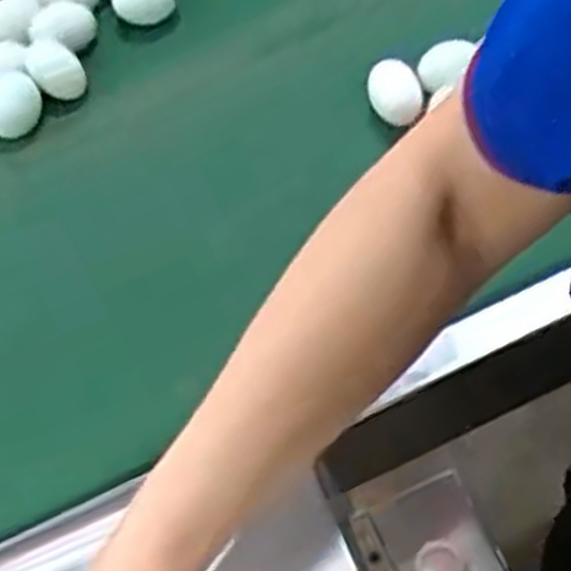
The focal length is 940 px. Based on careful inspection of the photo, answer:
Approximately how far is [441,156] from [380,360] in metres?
0.095

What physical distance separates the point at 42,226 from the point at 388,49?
345 mm

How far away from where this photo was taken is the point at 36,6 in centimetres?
97.3

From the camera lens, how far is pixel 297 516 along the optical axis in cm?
56.5

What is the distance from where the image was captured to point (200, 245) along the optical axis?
2.823 ft

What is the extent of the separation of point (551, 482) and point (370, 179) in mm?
1166

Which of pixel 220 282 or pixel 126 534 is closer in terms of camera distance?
pixel 126 534

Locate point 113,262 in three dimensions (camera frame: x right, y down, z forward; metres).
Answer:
(-0.147, -0.017, 0.870)

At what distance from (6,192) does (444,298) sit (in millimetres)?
580

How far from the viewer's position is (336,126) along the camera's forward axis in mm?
873

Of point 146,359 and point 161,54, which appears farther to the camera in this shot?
point 161,54

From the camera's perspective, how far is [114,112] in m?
0.943

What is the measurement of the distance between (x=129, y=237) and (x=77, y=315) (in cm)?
8.5

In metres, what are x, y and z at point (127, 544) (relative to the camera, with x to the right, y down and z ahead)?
(-0.062, 0.102, 0.373)

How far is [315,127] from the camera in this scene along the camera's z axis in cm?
87.9

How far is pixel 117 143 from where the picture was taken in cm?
92.4

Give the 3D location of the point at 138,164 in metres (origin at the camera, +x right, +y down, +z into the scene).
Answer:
(-0.129, -0.105, 0.910)

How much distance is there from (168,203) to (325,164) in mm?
145

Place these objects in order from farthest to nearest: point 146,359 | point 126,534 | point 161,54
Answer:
1. point 161,54
2. point 146,359
3. point 126,534

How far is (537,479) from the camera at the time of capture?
1.484m

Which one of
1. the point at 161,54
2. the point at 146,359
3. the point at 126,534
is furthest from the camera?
the point at 161,54

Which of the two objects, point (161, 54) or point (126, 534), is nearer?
point (126, 534)

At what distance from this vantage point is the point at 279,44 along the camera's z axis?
89.8 cm
